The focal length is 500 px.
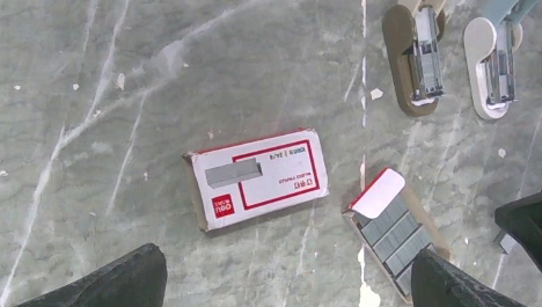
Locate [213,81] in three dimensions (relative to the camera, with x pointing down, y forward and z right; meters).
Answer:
(-0.036, 0.260, -0.029)

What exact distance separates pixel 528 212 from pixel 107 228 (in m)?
0.233

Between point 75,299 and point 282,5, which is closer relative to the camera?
point 75,299

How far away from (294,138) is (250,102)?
0.101 ft

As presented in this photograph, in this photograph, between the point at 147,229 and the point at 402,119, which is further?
the point at 402,119

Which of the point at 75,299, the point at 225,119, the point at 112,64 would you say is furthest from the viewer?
the point at 225,119

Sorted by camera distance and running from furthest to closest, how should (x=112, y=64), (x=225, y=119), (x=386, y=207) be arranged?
(x=386, y=207) > (x=225, y=119) > (x=112, y=64)

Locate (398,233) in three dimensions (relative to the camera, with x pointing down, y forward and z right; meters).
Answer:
(0.048, 0.293, 0.077)

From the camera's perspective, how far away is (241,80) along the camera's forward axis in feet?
0.874

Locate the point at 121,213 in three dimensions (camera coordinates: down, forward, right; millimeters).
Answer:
(29, 239, -70)

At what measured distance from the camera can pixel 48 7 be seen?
0.232 metres

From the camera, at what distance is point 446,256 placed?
1.002 ft

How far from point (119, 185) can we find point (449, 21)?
23.0 cm

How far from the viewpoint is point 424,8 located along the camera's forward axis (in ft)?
0.934

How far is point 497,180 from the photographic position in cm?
33.9

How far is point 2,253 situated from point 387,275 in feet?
0.660

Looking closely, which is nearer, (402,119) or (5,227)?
(5,227)

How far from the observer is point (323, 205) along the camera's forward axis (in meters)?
0.282

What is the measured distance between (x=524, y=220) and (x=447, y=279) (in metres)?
0.214

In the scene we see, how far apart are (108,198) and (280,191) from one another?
0.271 feet

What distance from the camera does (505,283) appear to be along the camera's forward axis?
338 millimetres

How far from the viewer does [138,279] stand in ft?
0.410

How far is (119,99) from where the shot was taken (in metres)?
0.242
